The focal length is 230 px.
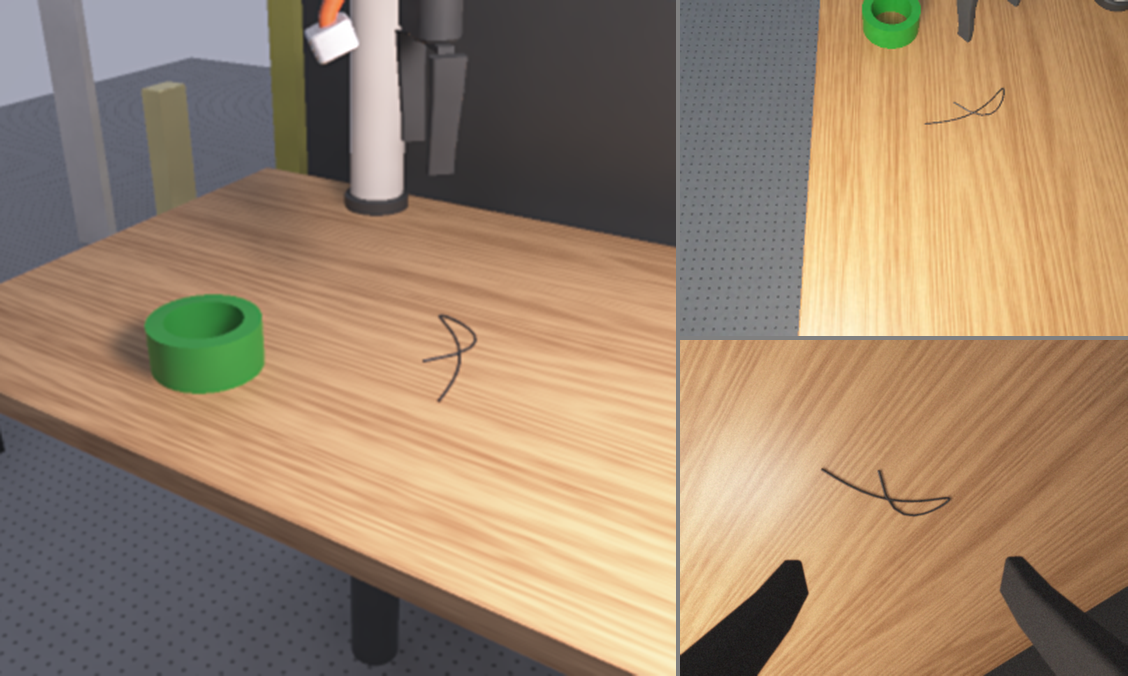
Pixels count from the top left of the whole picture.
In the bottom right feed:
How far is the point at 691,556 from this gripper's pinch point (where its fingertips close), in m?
0.389

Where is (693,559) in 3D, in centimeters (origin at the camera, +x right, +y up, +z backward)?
(-31.2, -7.6, -34.3)

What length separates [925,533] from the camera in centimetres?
32.4

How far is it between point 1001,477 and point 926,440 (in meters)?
0.105

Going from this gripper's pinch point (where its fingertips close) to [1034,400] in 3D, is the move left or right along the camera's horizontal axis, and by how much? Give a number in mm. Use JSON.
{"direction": "right", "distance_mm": 144}

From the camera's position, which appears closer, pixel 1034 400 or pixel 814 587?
pixel 1034 400

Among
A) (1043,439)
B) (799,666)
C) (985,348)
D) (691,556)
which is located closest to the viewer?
(985,348)

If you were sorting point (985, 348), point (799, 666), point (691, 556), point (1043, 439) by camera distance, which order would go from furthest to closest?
point (799, 666) → point (691, 556) → point (1043, 439) → point (985, 348)

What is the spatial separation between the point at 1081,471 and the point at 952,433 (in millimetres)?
171

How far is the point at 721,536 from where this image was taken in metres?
0.328

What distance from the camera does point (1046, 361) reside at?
0.241 meters

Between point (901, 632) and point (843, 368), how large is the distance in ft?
1.320

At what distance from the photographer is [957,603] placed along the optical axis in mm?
376

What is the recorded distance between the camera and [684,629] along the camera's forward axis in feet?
1.322

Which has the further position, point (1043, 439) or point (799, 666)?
point (799, 666)

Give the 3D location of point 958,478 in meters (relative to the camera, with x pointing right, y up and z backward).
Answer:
(0.068, 0.038, -0.292)

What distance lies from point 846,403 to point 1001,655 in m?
0.491

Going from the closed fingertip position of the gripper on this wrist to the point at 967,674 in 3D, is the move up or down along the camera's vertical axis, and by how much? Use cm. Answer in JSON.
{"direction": "down", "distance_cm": 29.0}

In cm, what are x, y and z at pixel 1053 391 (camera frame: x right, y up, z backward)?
(16.4, 12.7, -25.3)

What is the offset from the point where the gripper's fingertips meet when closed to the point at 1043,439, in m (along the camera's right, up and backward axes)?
(0.165, 0.114, -0.161)

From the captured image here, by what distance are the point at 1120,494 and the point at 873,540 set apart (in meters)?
0.332

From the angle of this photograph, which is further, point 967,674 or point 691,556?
point 967,674

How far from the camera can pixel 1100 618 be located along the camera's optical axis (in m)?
0.466

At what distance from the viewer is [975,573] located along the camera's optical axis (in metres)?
0.352

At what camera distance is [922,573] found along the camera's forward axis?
0.352 m

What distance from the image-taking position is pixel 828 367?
24.4 cm

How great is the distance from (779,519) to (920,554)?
20.2cm
